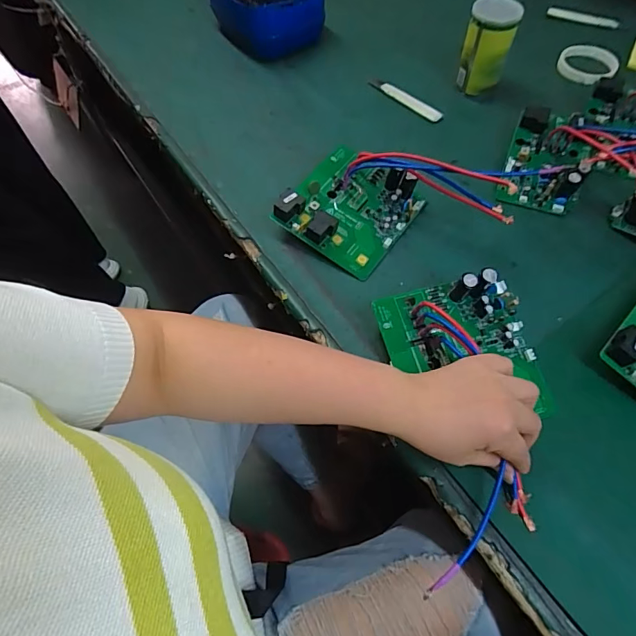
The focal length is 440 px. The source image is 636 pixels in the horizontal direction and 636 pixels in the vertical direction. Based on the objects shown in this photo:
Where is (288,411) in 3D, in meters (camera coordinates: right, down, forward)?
(-0.023, 0.074, 0.350)

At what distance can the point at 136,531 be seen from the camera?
0.211m

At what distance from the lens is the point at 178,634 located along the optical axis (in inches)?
7.93

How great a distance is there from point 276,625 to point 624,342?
430mm

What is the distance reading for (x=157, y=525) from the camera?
22.1cm

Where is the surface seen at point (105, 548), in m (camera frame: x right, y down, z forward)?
(-0.095, 0.103, 0.196)

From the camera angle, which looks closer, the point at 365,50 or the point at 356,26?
the point at 365,50

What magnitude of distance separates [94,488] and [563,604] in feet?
1.171

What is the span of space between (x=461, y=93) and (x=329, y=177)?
0.295 m

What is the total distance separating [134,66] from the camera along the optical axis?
0.813 m

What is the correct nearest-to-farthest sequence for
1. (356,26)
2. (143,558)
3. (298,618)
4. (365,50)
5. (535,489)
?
(143,558) < (535,489) < (298,618) < (365,50) < (356,26)

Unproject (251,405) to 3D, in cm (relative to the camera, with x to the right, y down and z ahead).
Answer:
(-5.3, 7.0, 34.9)

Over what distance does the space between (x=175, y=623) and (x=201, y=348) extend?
0.177 meters

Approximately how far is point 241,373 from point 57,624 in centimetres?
19.2

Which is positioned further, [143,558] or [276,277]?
[276,277]

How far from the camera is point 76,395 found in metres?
0.266

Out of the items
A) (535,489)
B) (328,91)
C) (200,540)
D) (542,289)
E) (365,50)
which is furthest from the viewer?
(365,50)

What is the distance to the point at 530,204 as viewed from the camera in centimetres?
55.9

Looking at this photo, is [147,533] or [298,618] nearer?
[147,533]

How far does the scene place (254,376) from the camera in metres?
0.339

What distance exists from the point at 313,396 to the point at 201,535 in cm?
13.0

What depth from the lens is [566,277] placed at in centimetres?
50.9

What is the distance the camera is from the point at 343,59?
75.1cm
